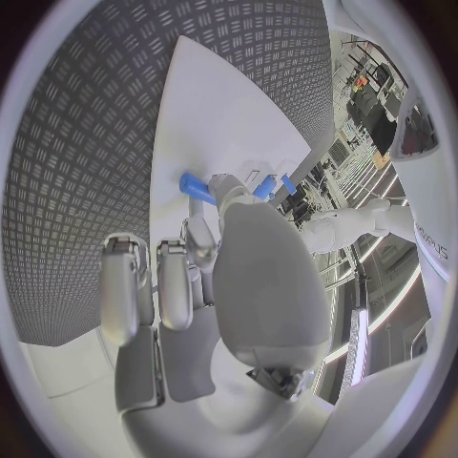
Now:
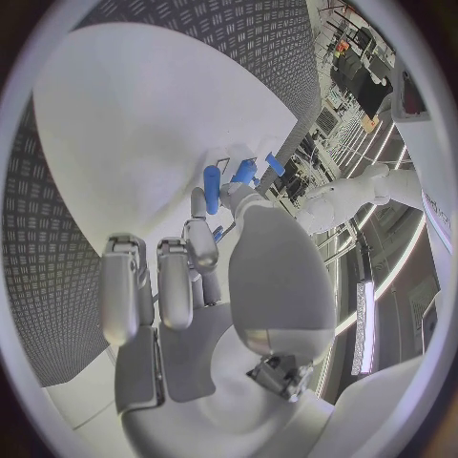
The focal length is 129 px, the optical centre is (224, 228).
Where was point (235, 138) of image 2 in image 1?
[264, 157]
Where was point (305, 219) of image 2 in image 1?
[308, 239]
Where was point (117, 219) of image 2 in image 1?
[177, 191]
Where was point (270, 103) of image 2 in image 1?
[292, 134]
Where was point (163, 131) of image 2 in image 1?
[228, 139]
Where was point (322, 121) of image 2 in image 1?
[335, 152]
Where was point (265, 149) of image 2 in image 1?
[283, 169]
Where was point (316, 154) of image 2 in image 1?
[324, 182]
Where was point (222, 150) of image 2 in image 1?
[255, 163]
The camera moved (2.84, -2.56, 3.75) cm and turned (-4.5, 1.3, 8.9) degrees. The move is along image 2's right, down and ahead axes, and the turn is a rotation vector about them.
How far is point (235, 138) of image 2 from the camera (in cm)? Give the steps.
In image 1: (264, 157)
Lens distortion: too large to triangulate
Depth by eye ≈ 13.0 cm
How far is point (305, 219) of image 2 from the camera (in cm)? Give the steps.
In image 1: (308, 239)
Lens distortion: too large to triangulate
Depth by eye ≈ 32.8 cm
